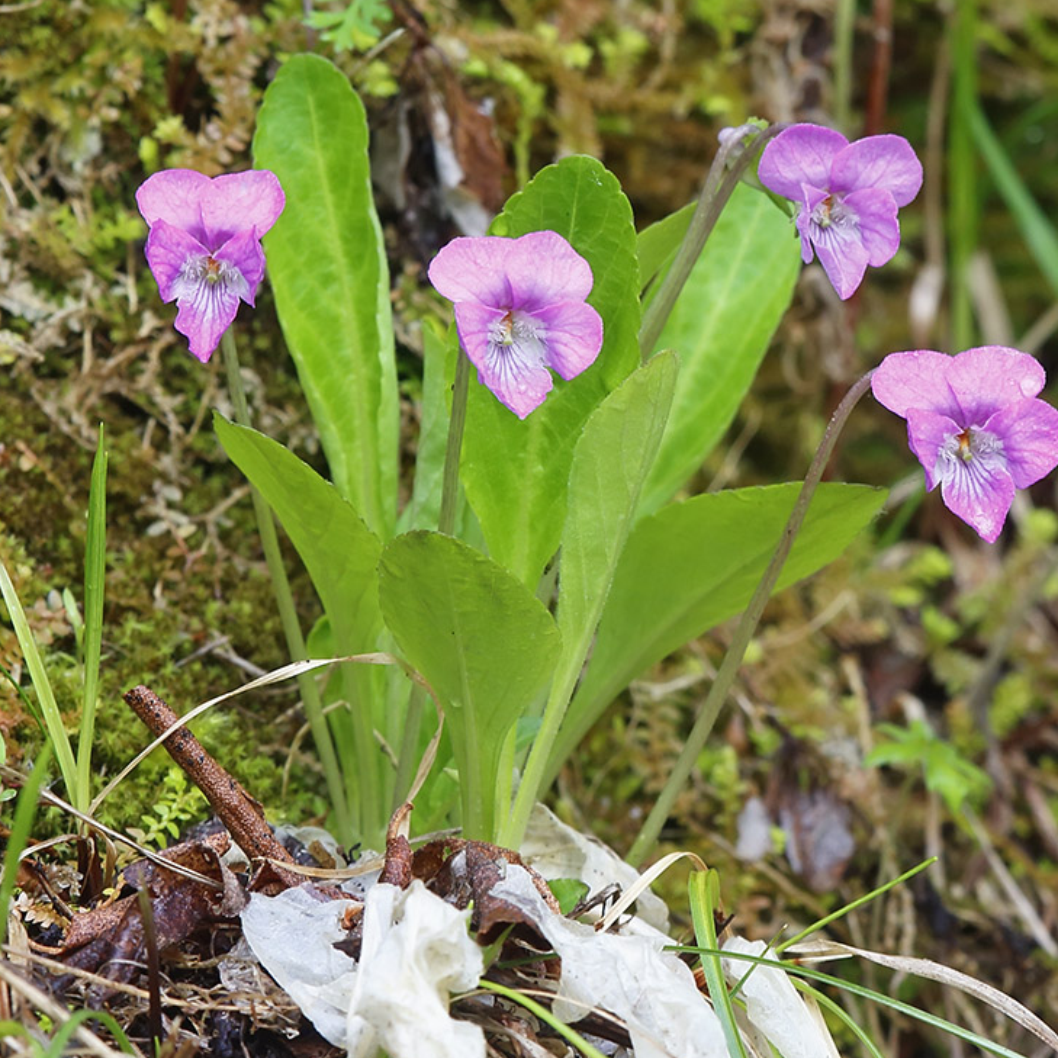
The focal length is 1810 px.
At full length, the green leaf at pixel [597, 539] measures close to 5.4 cm.
End to end, the green flower stem at pixel [286, 594] spans about 5.7 cm.
The elongated green leaf at pixel [331, 280] measures 1.3 cm across.
Going straight from the green leaf at pixel [597, 539] to the green flower stem at pixel [286, 594] covers 3.9 cm.
From the lens, the green leaf at pixel [597, 539] is about 19.7 cm away.
